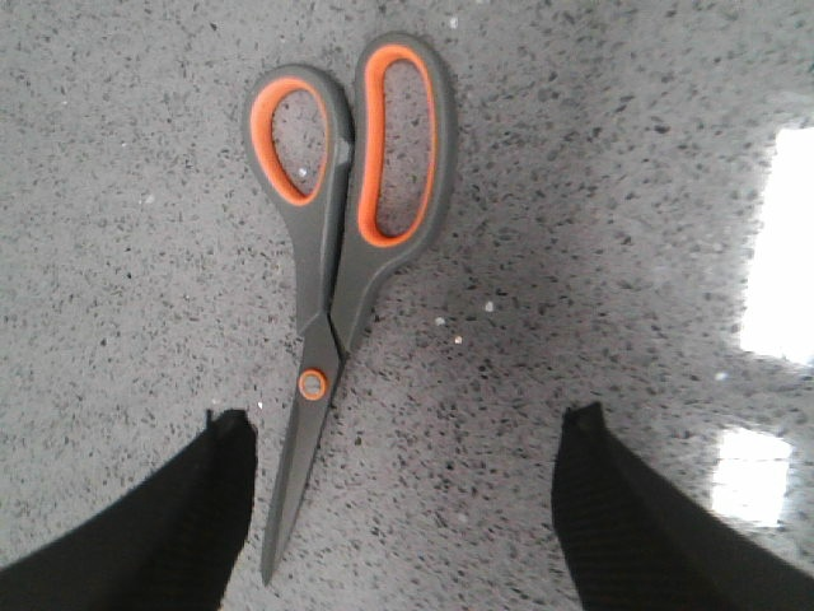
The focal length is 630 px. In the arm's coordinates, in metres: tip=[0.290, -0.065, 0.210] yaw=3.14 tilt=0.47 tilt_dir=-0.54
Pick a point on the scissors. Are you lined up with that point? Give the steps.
Scissors: at (346, 255)
Going straight down, the gripper lands at: (517, 351)
Gap right in the picture ≈ -0.058 m
Gap up in the picture ≈ 0.029 m
Picture right, in the arm's axes = (cos(yaw), sin(yaw)) = (cos(3.14), sin(3.14)) = (-1.000, 0.002)
Picture up, in the arm's axes = (-sin(yaw), cos(yaw)) = (-0.002, -1.000)
Move = gap right * picture right + gap up * picture up = -0.058 * (-1.000, 0.002) + 0.029 * (-0.002, -1.000) = (0.058, -0.029) m
Goal = tip + move = (0.290, -0.065) + (0.058, -0.029) = (0.348, -0.094) m
Length of the move = sqrt(0.058^2 + (-0.029)^2) = 0.065 m
Lined up (within 0.02 m)? 0.065 >= 0.02, so no
